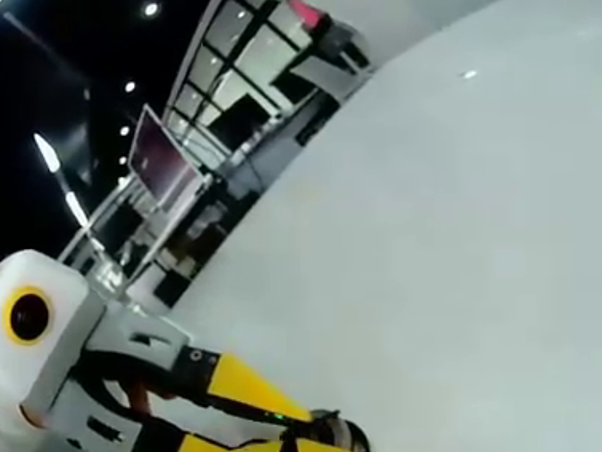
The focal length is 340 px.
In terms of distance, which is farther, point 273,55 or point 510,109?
point 273,55

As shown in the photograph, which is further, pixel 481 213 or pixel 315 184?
pixel 315 184

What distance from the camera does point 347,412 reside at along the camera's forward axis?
0.474 feet

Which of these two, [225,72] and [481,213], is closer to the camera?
[481,213]

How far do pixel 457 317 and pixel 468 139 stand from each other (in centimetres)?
18.1

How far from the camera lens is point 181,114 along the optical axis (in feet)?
14.466

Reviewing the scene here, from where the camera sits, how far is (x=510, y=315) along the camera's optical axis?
0.121 metres

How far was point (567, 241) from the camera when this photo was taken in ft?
0.398

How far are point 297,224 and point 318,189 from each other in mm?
75

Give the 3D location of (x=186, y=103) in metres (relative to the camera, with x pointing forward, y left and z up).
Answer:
(4.234, 1.537, 1.730)

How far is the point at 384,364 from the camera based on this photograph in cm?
15.4

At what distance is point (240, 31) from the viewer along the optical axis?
3.118m

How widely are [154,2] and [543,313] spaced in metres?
3.512

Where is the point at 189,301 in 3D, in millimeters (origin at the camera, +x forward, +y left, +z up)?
(536, 189, -124)

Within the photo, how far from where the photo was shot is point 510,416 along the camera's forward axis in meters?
0.089

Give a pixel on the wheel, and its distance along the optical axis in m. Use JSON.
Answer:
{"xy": [340, 435], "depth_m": 0.113}

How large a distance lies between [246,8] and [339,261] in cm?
348.5

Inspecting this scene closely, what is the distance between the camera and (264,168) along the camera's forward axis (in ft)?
7.416
